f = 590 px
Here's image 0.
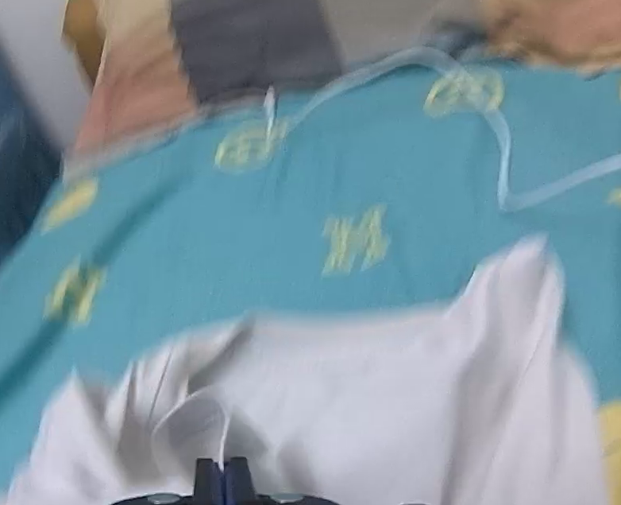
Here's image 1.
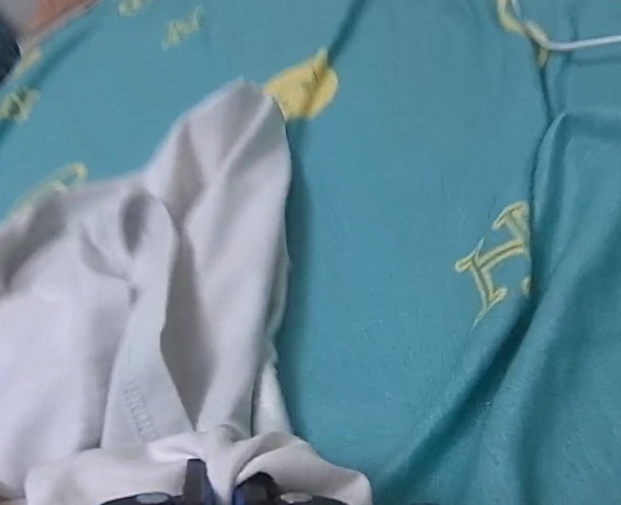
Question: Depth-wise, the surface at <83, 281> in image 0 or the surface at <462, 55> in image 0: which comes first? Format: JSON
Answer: {"result": "surface at <83, 281> in image 0"}

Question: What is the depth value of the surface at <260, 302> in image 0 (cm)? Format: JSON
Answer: {"result_cm": 35.4}

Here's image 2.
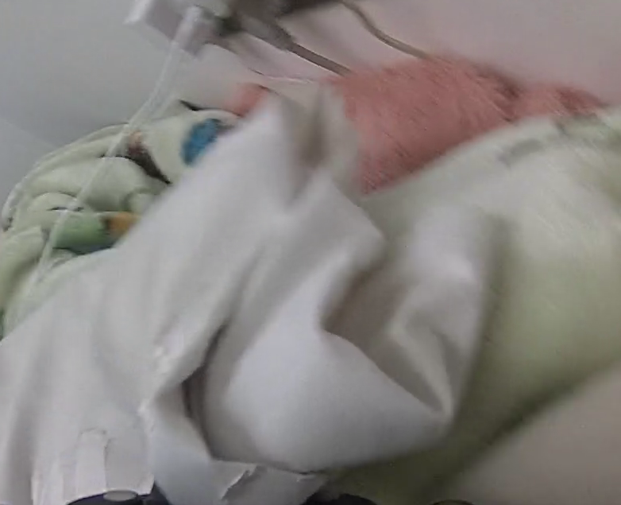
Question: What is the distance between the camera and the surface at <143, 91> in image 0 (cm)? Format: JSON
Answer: {"result_cm": 66.3}

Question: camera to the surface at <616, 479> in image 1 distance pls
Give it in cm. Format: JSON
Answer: {"result_cm": 16.6}

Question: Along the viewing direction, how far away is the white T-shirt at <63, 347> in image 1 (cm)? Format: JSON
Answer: {"result_cm": 21.0}

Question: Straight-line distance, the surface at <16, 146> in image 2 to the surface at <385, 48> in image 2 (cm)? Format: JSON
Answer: {"result_cm": 110.7}

